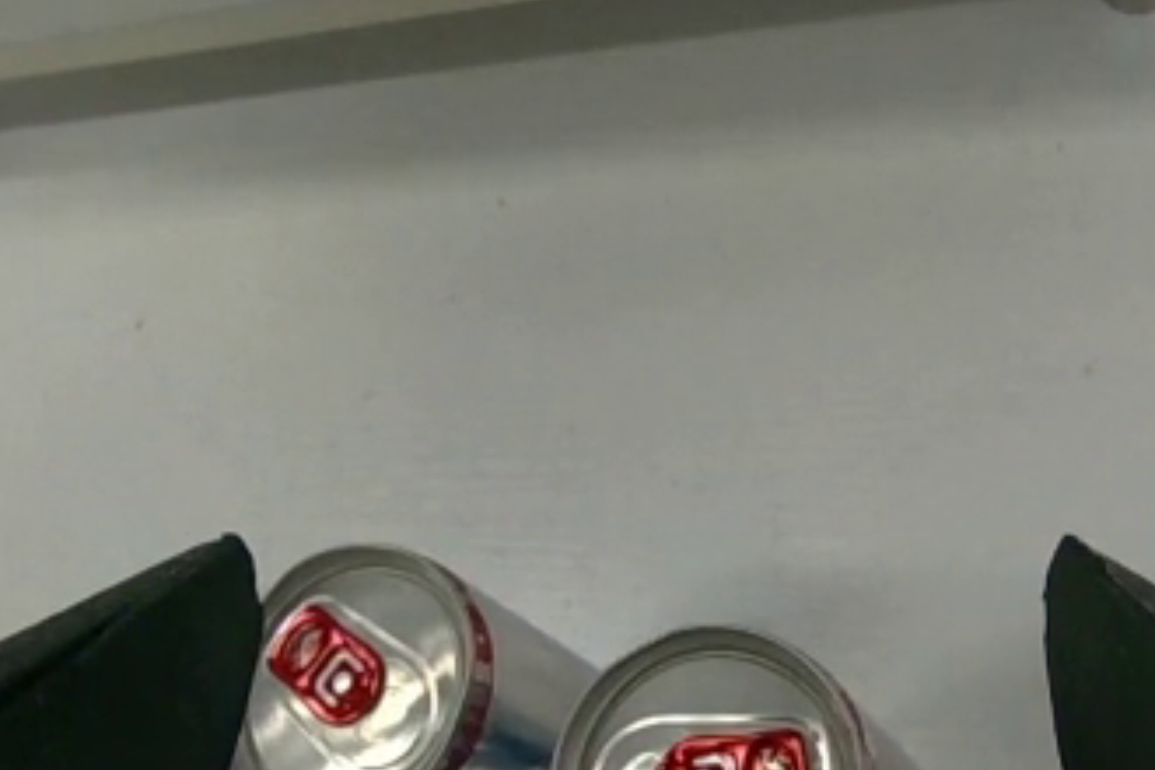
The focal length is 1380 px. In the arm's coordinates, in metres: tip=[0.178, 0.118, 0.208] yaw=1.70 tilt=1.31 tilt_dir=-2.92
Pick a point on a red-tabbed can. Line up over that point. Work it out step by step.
Red-tabbed can: pixel (411, 701)
Where the gripper would land: (825, 727)
Offset right in the image ≈ -0.073 m
Offset up in the image ≈ 0.007 m
Image right, in the arm's axes = (cos(yaw), sin(yaw)) = (cos(1.70), sin(1.70)) = (-0.129, 0.992)
Image up, in the arm's axes = (-sin(yaw), cos(yaw)) = (-0.992, -0.129)
Move = offset right · image right + offset up · image up = -0.073 · (-0.129, 0.992) + 0.007 · (-0.992, -0.129) = (0.002, -0.073) m
New position = tip + move = (0.178, 0.118) + (0.002, -0.073) = (0.180, 0.045) m
Length of the move = √(0.002² + (-0.073)²) = 0.073 m
Lined up to begin with (within 0.02 m)? 0.073 ≥ 0.02, so no
